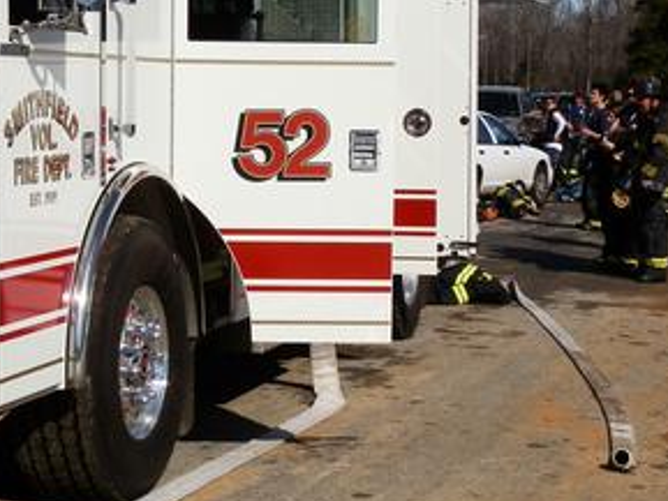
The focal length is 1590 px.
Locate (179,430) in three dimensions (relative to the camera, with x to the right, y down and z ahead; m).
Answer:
(-0.63, 0.74, 6.47)

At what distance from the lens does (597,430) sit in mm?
7915

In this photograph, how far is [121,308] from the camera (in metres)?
5.88

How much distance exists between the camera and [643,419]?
829 cm

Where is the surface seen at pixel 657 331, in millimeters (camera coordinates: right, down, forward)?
(2338, 585, 11543)

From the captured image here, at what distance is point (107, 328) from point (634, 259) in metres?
9.80

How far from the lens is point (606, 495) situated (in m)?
6.61

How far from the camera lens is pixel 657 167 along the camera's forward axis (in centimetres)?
1417

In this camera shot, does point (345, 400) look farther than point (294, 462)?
Yes

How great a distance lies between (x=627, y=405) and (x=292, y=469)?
2506 mm

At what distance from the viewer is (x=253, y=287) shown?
705 cm

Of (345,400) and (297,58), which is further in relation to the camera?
(345,400)

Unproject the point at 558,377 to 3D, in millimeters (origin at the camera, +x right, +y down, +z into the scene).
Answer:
(1323, 751, 9416)

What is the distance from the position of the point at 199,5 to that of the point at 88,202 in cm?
147

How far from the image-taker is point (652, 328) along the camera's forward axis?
11.7 metres

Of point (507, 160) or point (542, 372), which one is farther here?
point (507, 160)

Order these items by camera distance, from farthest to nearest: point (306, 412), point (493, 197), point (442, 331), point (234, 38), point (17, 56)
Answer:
point (493, 197) > point (442, 331) > point (306, 412) > point (234, 38) > point (17, 56)

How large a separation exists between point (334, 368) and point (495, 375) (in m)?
0.96

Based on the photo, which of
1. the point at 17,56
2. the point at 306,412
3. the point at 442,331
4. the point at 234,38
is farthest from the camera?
the point at 442,331

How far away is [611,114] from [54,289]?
639 inches

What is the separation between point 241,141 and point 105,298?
1443mm

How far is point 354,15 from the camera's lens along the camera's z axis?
705 cm

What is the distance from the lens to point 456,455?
7.28m
